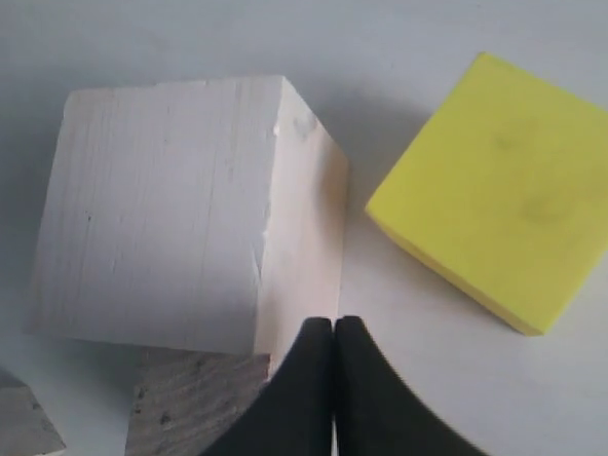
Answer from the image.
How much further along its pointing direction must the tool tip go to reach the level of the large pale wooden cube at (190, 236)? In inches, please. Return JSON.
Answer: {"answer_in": 1.3}
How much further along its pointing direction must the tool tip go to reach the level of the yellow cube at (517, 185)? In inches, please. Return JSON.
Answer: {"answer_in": 1.4}
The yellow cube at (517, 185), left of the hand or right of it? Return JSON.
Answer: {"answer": "right"}
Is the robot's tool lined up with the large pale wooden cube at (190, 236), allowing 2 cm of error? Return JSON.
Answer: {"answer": false}
